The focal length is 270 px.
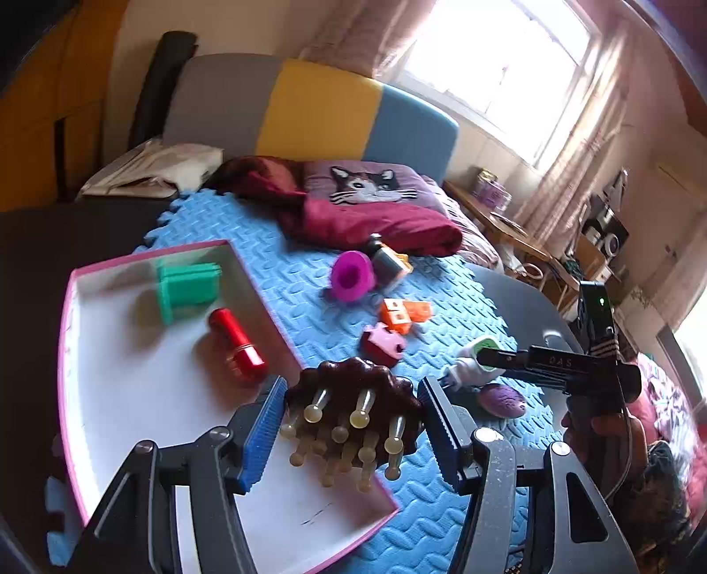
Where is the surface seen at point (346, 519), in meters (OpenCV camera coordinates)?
(-0.003, 0.147, 0.148)

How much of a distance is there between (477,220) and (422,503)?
1170 millimetres

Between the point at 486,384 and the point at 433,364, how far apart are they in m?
0.07

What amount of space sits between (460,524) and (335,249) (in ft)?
1.21

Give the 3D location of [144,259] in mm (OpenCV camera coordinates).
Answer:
(-210, -50, 215)

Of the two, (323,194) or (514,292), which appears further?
(323,194)

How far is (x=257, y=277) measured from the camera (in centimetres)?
29.1

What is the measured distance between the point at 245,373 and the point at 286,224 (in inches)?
10.14

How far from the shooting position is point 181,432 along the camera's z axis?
151 millimetres

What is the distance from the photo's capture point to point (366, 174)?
0.78m

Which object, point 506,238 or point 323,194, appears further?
point 506,238

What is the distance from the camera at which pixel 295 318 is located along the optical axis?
0.27 metres

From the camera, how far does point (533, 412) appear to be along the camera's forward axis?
0.29 metres

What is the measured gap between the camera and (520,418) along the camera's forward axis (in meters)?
0.28

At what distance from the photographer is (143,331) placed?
0.19 meters

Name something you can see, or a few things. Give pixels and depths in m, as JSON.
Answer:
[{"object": "dark brown scalp massager", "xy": [353, 393], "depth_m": 0.105}, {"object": "red cylinder", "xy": [236, 337], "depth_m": 0.199}, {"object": "blue foam mat", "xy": [442, 521], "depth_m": 0.164}, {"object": "green spool", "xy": [188, 287], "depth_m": 0.208}, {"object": "pink-rimmed box", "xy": [165, 397], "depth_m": 0.162}]

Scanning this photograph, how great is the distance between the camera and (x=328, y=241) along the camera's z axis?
37.5cm
